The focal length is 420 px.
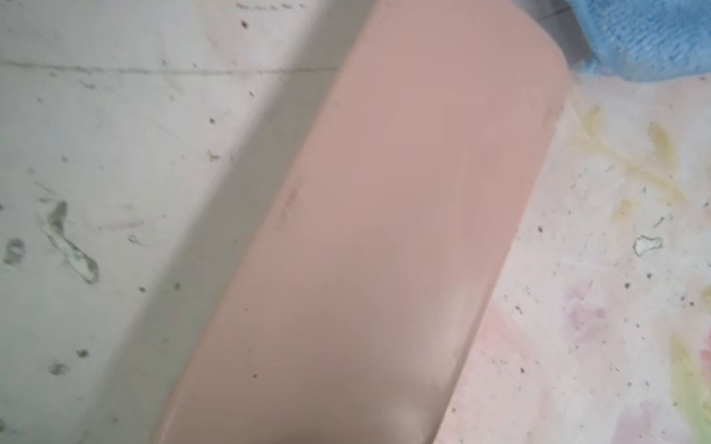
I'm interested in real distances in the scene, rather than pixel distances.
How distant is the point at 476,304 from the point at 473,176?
36 mm

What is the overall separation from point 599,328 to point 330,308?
4.95 inches

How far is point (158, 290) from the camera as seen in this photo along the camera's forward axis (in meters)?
0.128

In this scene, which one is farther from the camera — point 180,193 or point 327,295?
point 180,193

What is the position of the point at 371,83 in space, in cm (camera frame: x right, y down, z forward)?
(0.5, -3.5, 11.9)

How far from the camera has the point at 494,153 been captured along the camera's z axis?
4.93 inches

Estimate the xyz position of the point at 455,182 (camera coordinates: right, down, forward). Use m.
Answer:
(0.030, -0.010, 0.121)

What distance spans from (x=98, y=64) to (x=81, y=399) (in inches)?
3.40

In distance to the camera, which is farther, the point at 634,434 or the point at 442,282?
the point at 634,434

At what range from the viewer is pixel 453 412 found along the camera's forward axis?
0.472ft

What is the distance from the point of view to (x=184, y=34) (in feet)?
0.455

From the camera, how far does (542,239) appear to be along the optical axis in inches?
6.34

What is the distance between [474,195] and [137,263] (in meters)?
0.098

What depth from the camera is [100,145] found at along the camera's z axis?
0.426 ft

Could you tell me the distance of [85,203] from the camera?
0.416 feet

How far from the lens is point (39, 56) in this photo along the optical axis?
12.9 centimetres

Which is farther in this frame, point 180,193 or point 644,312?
point 644,312

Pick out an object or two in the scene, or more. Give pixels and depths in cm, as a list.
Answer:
- eyeglass case (368, 255): 11.2 cm
